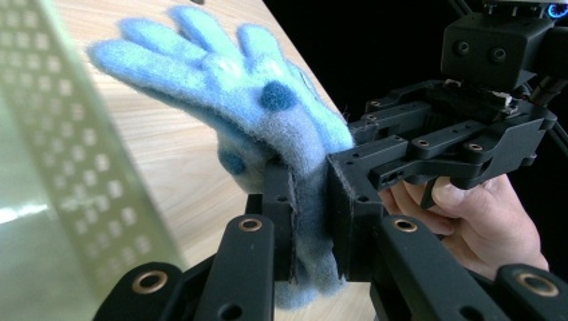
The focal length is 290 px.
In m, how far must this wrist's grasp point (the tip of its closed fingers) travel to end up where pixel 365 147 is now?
0.025

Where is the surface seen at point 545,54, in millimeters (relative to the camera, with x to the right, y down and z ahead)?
(134, -55, 148)

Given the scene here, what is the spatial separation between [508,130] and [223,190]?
225mm

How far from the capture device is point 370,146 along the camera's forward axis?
12.1 centimetres

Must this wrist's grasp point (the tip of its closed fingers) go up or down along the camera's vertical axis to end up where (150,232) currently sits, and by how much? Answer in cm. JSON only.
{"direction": "down", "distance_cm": 2.5}

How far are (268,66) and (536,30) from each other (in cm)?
14.0

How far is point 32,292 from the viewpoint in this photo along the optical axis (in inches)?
6.01

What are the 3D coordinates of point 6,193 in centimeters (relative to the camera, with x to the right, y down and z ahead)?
(-15.9, 1.9, 16.5)

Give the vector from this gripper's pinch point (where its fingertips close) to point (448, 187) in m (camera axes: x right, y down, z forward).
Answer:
(0.074, 0.006, 0.034)

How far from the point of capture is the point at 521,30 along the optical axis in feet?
0.473

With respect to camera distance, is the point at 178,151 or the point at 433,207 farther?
the point at 178,151

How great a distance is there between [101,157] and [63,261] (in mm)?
75

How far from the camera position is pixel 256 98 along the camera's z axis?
94 millimetres

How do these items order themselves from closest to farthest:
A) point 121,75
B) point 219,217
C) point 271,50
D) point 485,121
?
point 121,75, point 271,50, point 485,121, point 219,217

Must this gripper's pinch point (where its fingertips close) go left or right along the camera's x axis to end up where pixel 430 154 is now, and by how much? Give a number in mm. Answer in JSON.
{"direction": "right", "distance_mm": 55}

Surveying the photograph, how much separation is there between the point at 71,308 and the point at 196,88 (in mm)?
156

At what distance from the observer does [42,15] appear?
14.8cm

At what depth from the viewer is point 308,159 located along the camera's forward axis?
9.8cm

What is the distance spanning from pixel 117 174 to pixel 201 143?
0.156m

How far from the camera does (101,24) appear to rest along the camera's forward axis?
0.920ft

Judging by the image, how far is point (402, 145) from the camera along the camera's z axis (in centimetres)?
13.2

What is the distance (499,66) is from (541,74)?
2.4 centimetres

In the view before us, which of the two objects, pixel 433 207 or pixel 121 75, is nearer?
pixel 121 75

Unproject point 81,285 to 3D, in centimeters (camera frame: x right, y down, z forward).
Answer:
(-11.8, 7.3, 16.7)

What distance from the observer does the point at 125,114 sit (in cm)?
24.9

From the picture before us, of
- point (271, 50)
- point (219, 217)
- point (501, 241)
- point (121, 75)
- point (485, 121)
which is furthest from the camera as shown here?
point (219, 217)

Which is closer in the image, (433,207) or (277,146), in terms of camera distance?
(277,146)
